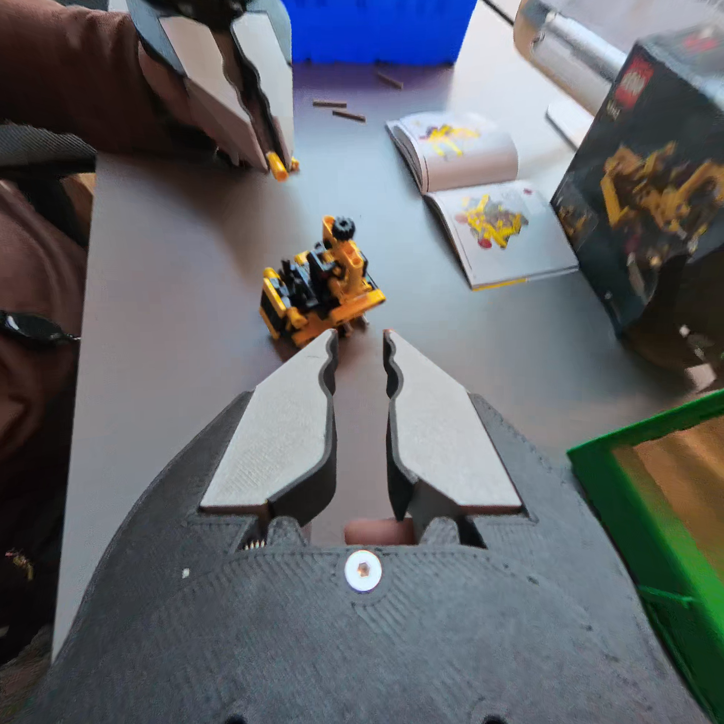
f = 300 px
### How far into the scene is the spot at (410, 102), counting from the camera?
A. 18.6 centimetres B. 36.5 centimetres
B

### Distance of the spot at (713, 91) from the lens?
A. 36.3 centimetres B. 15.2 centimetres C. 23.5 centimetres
B

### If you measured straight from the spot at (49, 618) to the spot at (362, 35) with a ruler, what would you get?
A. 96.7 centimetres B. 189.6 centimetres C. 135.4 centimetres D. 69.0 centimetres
D

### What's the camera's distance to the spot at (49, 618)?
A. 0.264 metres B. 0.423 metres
A

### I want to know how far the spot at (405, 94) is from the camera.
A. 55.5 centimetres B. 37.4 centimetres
B

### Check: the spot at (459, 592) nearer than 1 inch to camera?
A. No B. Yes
A

